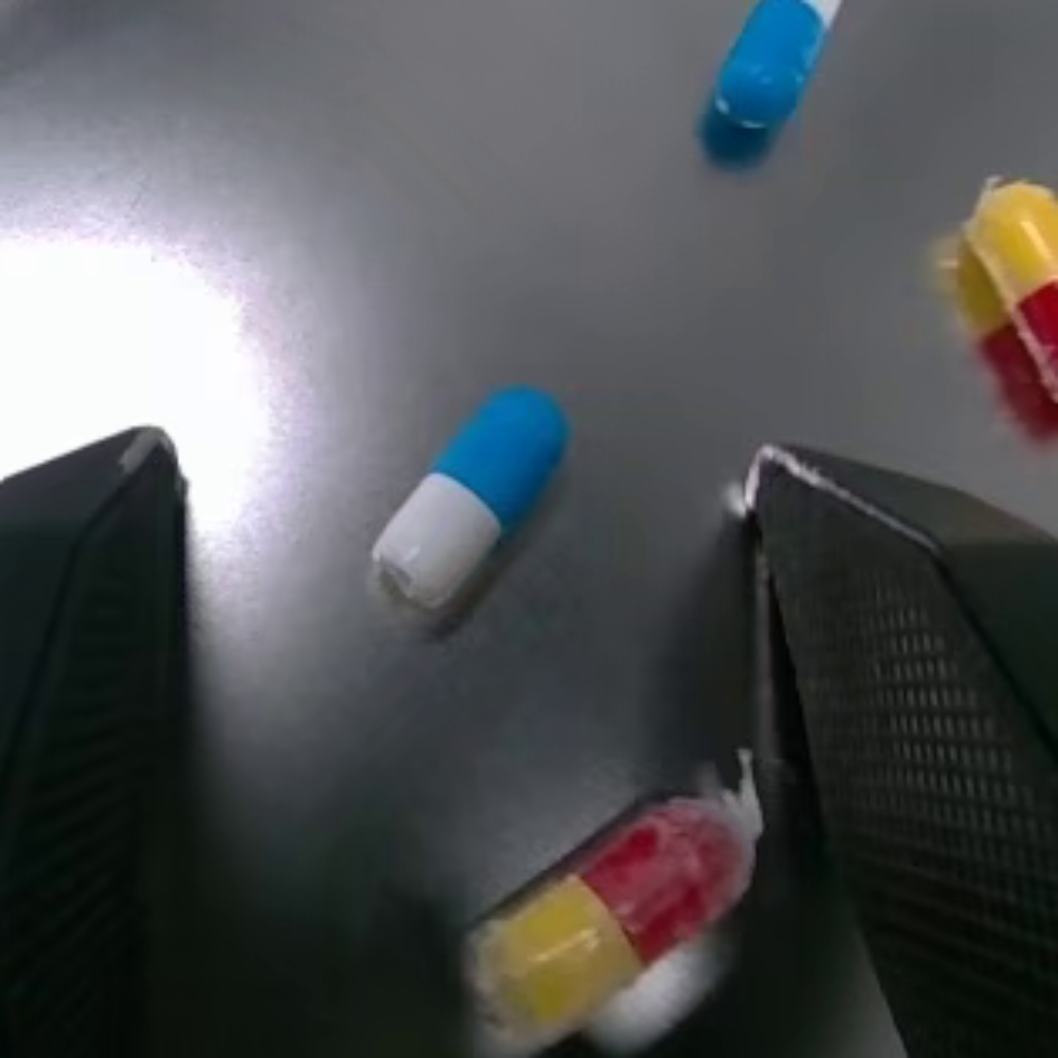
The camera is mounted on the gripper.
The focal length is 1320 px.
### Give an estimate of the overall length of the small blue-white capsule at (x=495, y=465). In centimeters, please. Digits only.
2.0

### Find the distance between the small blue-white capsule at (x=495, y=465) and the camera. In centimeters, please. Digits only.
10.5

